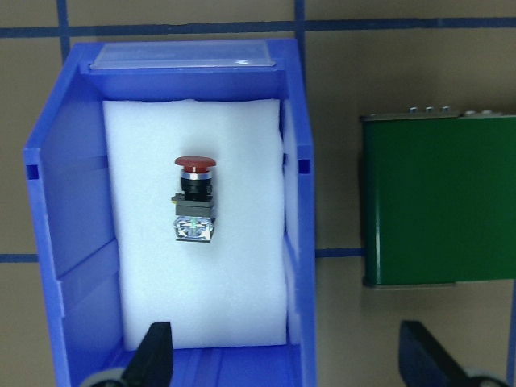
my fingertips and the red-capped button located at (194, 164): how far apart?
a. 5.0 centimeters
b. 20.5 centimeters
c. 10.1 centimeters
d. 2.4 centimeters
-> b
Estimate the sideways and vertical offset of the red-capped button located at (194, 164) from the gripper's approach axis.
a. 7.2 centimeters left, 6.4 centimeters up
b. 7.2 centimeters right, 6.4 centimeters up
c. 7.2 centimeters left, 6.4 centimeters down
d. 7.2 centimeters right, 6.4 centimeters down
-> a
